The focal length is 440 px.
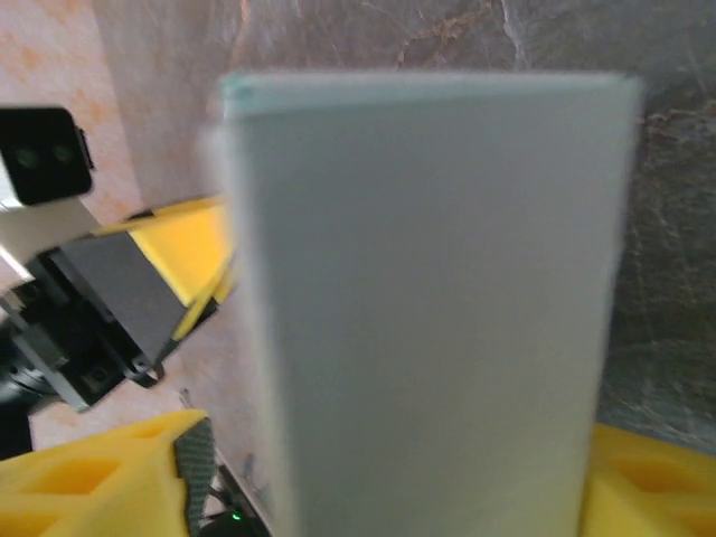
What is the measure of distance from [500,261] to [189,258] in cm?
14.0

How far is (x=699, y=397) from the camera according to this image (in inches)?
3.66

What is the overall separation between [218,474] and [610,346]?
576 millimetres

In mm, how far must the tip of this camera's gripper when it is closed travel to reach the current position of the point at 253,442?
373

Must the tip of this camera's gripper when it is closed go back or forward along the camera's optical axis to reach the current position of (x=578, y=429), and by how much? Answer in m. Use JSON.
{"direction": "back", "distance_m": 0.029}

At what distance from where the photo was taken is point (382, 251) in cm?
5.2

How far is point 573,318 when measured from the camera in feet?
0.200

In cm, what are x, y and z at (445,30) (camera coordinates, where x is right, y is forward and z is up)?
(2.4, 12.3, 6.6)

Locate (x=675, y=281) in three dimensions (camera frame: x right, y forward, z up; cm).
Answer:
(6.6, 9.1, -0.3)

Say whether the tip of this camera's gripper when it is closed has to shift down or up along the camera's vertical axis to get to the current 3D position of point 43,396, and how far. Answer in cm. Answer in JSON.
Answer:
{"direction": "down", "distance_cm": 3.6}

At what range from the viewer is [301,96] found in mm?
48

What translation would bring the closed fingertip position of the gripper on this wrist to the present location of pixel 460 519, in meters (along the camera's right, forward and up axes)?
(0.014, -0.032, -0.001)

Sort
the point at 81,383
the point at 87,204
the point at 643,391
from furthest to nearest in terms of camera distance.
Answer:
the point at 87,204 → the point at 81,383 → the point at 643,391

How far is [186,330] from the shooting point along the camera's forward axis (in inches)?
7.44

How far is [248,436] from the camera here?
0.435 m

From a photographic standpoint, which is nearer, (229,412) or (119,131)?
(229,412)

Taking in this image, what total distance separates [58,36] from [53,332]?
60.6cm

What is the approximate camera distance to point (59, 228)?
20.9cm

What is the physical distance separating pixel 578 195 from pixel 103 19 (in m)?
0.627

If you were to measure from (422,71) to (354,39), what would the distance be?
37mm

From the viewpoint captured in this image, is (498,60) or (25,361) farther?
(25,361)

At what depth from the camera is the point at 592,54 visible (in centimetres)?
9.3

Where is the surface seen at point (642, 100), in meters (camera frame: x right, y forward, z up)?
(0.057, 0.088, 0.033)

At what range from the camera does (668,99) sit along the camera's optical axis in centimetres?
8.4

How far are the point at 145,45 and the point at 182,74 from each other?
10.3 centimetres

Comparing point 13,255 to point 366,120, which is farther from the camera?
point 13,255

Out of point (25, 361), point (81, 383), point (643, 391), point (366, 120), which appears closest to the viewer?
point (366, 120)
